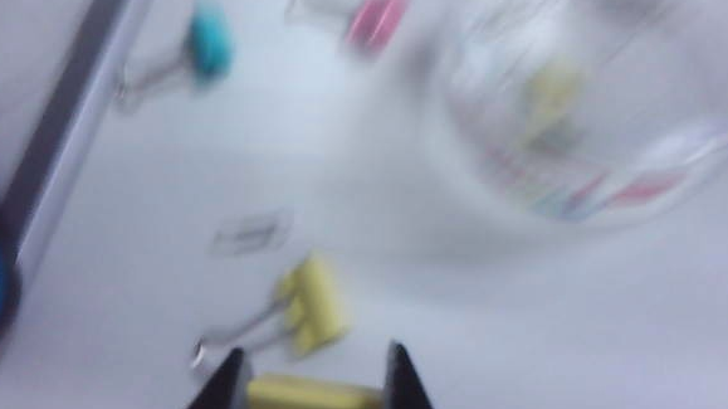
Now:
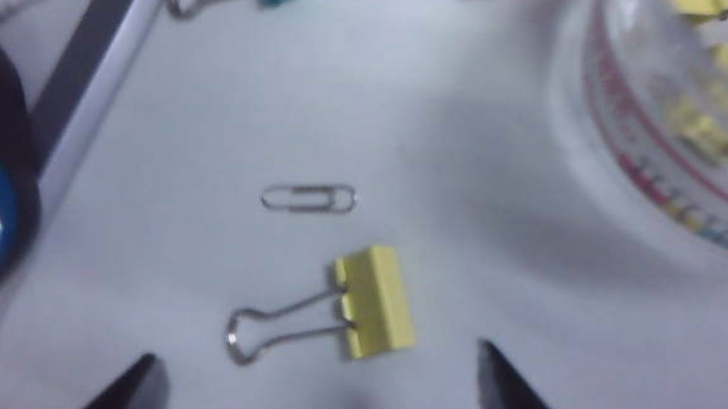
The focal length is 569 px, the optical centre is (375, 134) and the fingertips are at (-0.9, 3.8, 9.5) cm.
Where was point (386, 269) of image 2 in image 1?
[323, 273]
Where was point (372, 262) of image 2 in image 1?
[311, 268]
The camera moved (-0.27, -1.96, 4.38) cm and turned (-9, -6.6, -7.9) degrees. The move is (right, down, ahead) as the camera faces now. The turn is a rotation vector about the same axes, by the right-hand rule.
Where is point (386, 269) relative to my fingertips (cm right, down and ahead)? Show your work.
Match in image 1: (323, 273)
Lens distortion: small
Without the rotation = (323, 273) rotated by (9, 6.6, 7.9) degrees = (377, 177)
Shift in y = 177 - 269 = -92 px
Pixels from centre = 177 - 134 = 43 px
Depth = (focal length * move down - pixels from centre * move ahead) / shift = (569 * (-1.96) - 43 * 4.38) / (-92) = (-1115.24 - 188.34) / (-92) = -1303.58 / (-92) = 14.2 cm
Right of the camera = (x - centre x) * depth / focal length = (386 - 375) * 14.2 / 569 = 0.3 cm
Down from the camera = (y - centre y) * depth / focal length = (269 - 134) * 14.2 / 569 = 3.4 cm
From the fingertips = (right, down, depth) - fingertips = (0.3, 3.4, 14.2) - (-0.9, 3.8, 9.5) = (1.2, -0.4, 4.7) cm
Between the fingers? no
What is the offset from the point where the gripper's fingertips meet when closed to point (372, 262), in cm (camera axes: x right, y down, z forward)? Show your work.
Match in image 1: (311, 268)
Lens distortion: small
Without the rotation = (311, 268) rotated by (9, 6.6, 7.9) degrees = (366, 171)
Shift in y = 171 - 262 = -91 px
Pixels from centre = 171 - 134 = 37 px
Depth = (focal length * move down - pixels from centre * move ahead) / shift = (569 * (-1.96) - 37 * 4.38) / (-91) = (-1115.24 - 162.06) / (-91) = -1277.3 / (-91) = 14.0 cm
Right of the camera = (x - centre x) * depth / focal length = (372 - 375) * 14.0 / 569 = -0.1 cm
Down from the camera = (y - centre y) * depth / focal length = (262 - 134) * 14.0 / 569 = 3.1 cm
From the fingertips = (right, down, depth) - fingertips = (-0.1, 3.1, 14.0) - (-0.9, 3.8, 9.5) = (0.8, -0.7, 4.5) cm
Between the fingers? no
